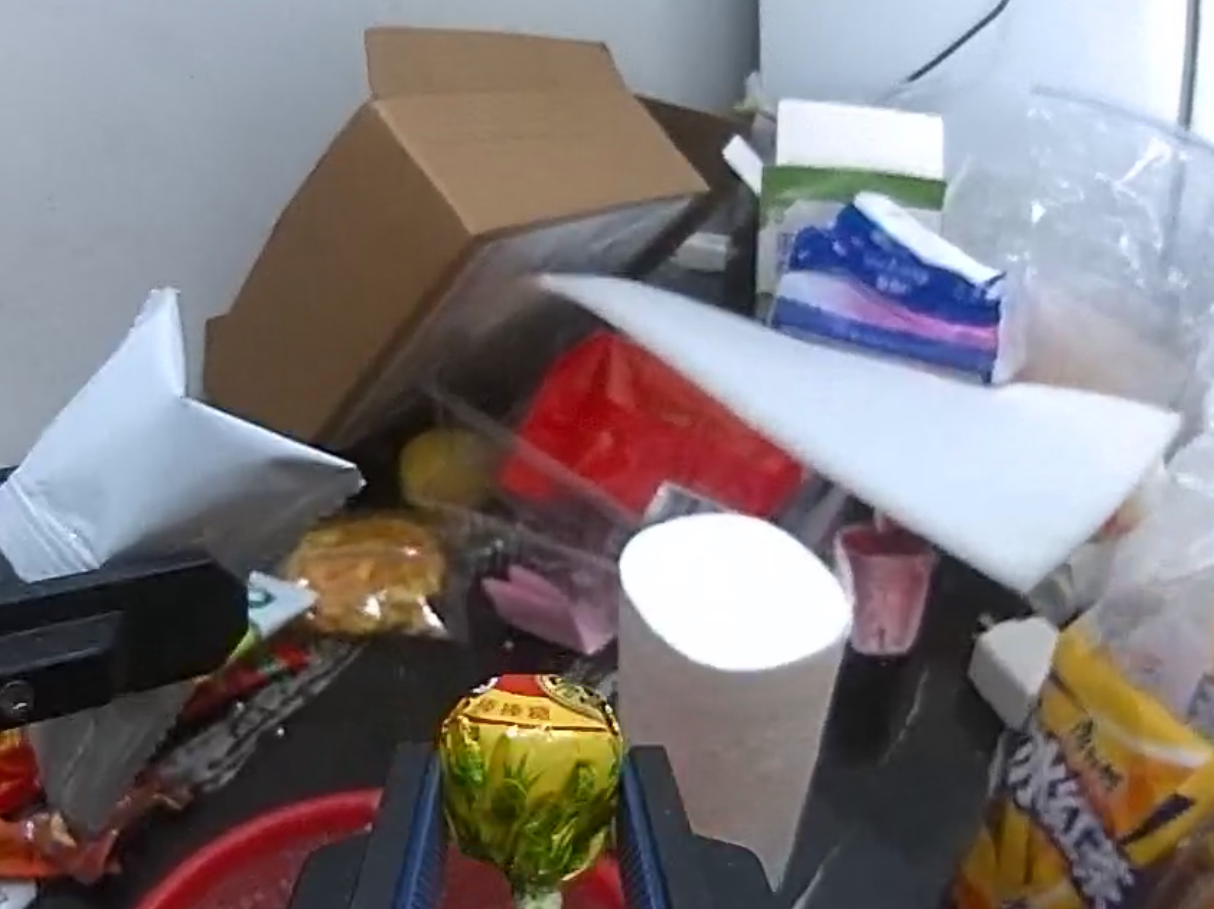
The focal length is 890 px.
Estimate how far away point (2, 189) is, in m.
0.371
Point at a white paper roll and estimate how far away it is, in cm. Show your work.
Location: (730, 611)
Edge pixels: (619, 665), (826, 717)
Apparent size = √((826 − 619)² + (717 − 665)²) = 213 px
Physical size ≈ 6.4 cm
Depth = focal length × physical size / apparent size = 890 × 6.4 / 213 = 26.7 cm
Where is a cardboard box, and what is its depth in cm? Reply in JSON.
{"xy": [489, 163], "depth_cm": 38.8}
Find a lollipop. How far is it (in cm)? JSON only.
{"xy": [529, 754], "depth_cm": 11.0}
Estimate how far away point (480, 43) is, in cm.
41.7
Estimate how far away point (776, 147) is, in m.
0.563
